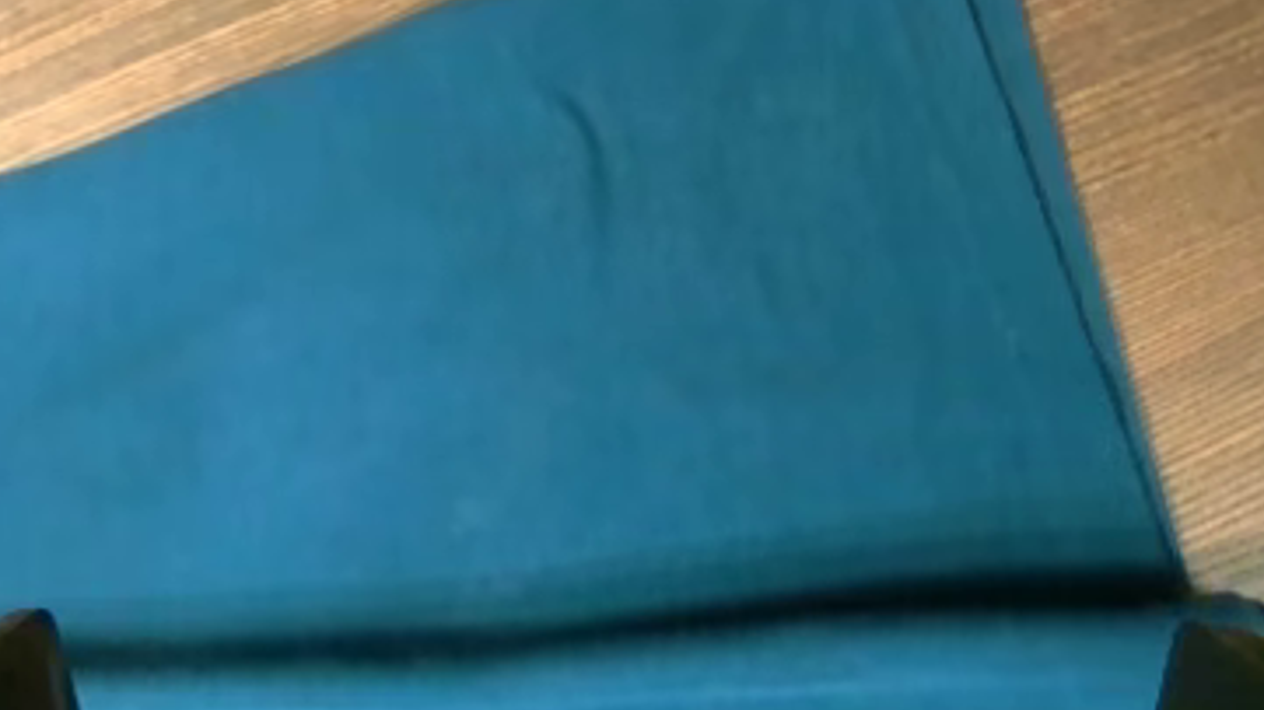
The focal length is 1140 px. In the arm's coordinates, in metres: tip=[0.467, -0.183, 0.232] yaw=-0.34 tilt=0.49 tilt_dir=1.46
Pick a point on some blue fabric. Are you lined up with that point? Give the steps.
Blue fabric: at (523, 365)
Where the gripper would land: (741, 416)
Gap right in the image ≈ -0.065 m
Gap up in the image ≈ 0.014 m
Image right, in the arm's axes = (cos(yaw), sin(yaw)) = (cos(-0.34), sin(-0.34)) = (0.943, -0.333)
Image up, in the arm's axes = (-sin(yaw), cos(yaw)) = (0.333, 0.943)
Move = gap right × image right + gap up × image up = -0.065 × (0.943, -0.333) + 0.014 × (0.333, 0.943) = (-0.057, 0.035) m
New position = tip + move = (0.467, -0.183) + (-0.057, 0.035) = (0.410, -0.148) m
Distance to move = √((-0.057)² + 0.035²) = 0.067 m
Lined up (within 0.02 m)? 0.067 ≥ 0.02, so no
